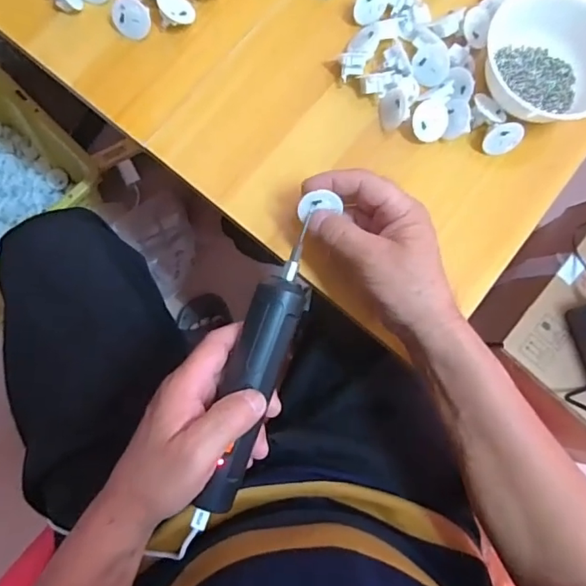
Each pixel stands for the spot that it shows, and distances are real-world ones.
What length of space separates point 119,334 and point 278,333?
207 mm

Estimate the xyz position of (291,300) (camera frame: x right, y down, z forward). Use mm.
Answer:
(-1, 5, 346)

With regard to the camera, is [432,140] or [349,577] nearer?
[349,577]

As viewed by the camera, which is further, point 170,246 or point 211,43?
point 170,246

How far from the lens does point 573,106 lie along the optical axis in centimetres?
45.5

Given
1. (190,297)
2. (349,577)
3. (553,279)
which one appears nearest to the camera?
(349,577)

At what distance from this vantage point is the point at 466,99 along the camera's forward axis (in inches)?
16.99

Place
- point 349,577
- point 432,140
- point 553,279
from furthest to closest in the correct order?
point 553,279 > point 432,140 > point 349,577

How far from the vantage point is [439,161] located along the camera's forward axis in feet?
1.48

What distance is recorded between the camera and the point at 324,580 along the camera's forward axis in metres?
0.33

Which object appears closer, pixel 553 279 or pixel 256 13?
pixel 256 13

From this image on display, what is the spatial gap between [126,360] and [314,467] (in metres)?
0.20

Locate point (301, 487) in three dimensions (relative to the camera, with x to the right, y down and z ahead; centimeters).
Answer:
(0.7, 17.0, 44.6)

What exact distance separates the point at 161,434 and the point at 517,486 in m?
0.24

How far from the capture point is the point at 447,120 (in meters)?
0.43

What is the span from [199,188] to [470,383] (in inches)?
10.05

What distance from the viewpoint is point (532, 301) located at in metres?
0.73

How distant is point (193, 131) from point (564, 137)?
0.32m

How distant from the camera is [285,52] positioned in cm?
45.2

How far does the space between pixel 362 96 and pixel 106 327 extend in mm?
311

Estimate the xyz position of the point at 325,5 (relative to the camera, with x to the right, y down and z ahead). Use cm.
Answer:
(2.8, -25.7, 45.4)

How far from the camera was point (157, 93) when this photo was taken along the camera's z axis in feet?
1.41

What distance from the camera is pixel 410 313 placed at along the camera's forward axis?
1.136ft
